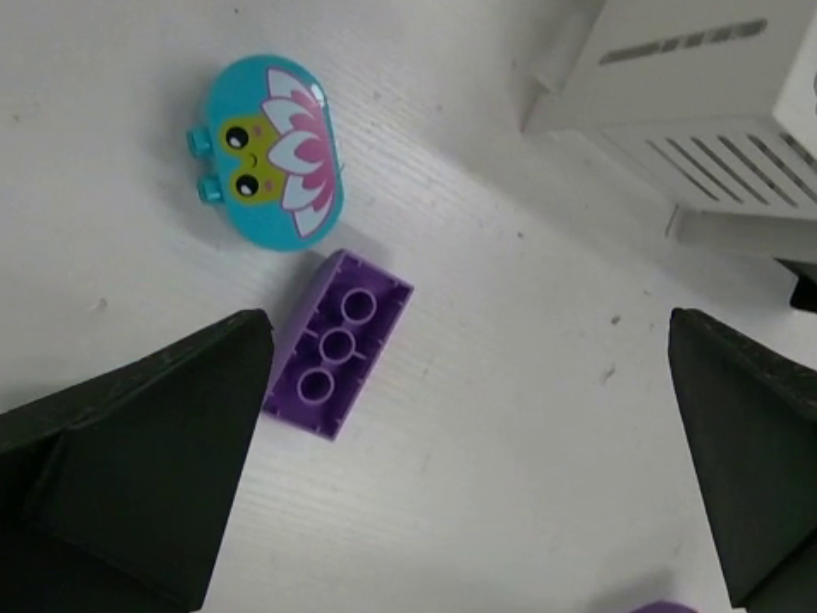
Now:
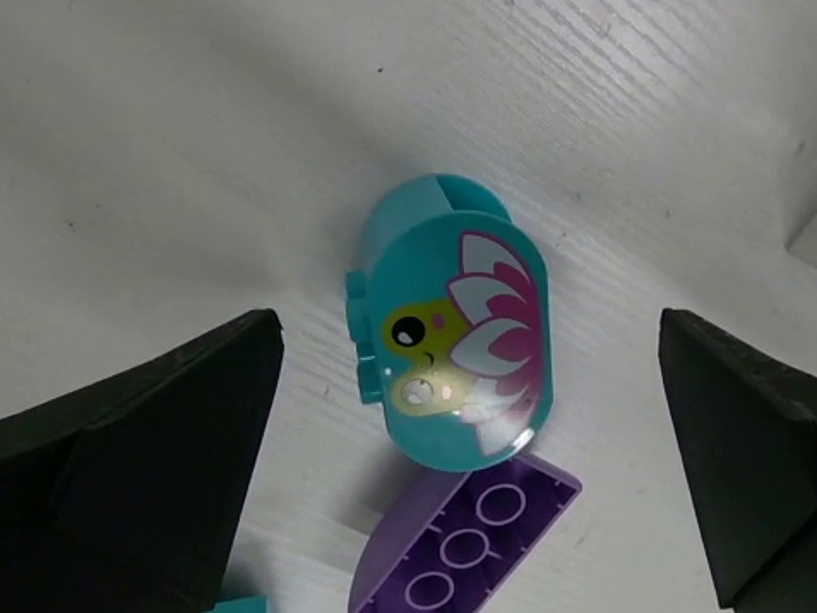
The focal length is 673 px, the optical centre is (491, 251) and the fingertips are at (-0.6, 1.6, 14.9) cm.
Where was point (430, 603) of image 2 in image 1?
[317, 397]
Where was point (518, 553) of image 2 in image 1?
[377, 346]
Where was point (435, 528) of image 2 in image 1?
[312, 332]
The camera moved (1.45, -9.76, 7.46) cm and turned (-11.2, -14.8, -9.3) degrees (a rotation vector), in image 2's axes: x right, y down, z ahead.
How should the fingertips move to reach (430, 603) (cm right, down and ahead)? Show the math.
Same point in image 1: (317, 397)
Lens distortion: small
Without the rotation = (317, 397) rotated by (11.2, 14.8, 9.3) degrees = (486, 246)
Disparity in y = 246 - 603 = -357 px
Pixels from centre = 246 - 251 = -5 px
Depth = (focal length × move down - pixels from centre × move ahead) / disparity = (673 × (-9.76) - (-5) × 7.46) / (-357) = (-6568.48 - (-37.3)) / (-357) = -6531.18 / (-357) = 18.3 cm
Right of the camera = (x - centre x) × depth / focal length = (430 - 491) × 18.3 / 673 = -1.7 cm
Down from the camera = (y - centre y) × depth / focal length = (603 - 251) × 18.3 / 673 = 9.6 cm
From the fingertips = (right, down, depth) - fingertips = (-1.7, 9.6, 18.3) - (-0.6, 1.6, 14.9) = (-1.1, 8.0, 3.4) cm
Between the fingers? no
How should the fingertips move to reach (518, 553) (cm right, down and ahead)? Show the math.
Same point in image 1: (377, 346)
Lens distortion: small
Without the rotation = (377, 346) rotated by (11.2, 14.8, 9.3) degrees = (549, 208)
Disparity in y = 208 - 553 = -345 px
Pixels from centre = 208 - 251 = -43 px
Depth = (focal length × move down - pixels from centre × move ahead) / disparity = (673 × (-9.76) - (-43) × 7.46) / (-345) = (-6568.48 - (-320.78)) / (-345) = -6247.7 / (-345) = 18.1 cm
Right of the camera = (x - centre x) × depth / focal length = (518 - 491) × 18.1 / 673 = 0.7 cm
Down from the camera = (y - centre y) × depth / focal length = (553 - 251) × 18.1 / 673 = 8.1 cm
From the fingertips = (right, down, depth) - fingertips = (0.7, 8.1, 18.1) - (-0.6, 1.6, 14.9) = (1.3, 6.5, 3.2) cm
Between the fingers? no
